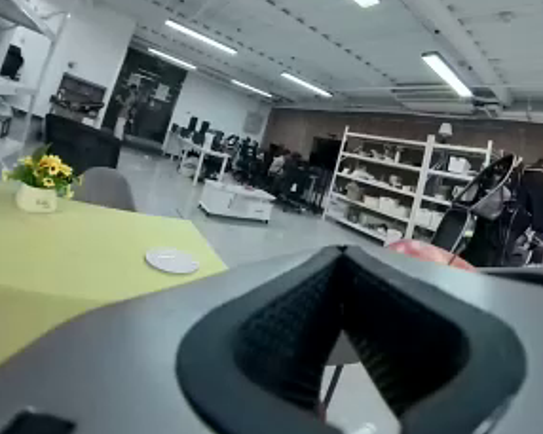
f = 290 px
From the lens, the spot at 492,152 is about 3.28 m away.
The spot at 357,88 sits 4.68 m from the camera.
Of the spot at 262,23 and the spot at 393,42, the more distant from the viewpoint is the spot at 262,23.
